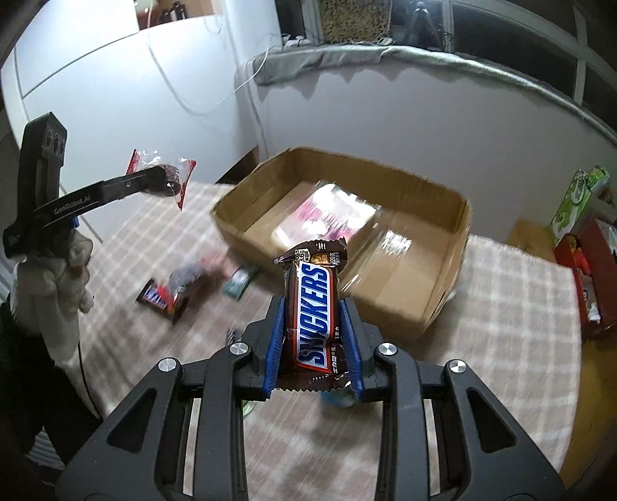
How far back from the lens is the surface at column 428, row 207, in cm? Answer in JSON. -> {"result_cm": 26.2}
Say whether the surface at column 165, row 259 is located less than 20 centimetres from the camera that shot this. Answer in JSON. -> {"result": false}
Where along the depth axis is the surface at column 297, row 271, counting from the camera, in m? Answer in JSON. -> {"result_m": 0.114}
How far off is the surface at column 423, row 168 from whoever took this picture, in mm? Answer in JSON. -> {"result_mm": 627}
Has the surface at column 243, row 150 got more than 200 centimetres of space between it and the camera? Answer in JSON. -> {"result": false}
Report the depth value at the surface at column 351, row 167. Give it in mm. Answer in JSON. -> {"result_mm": 299}
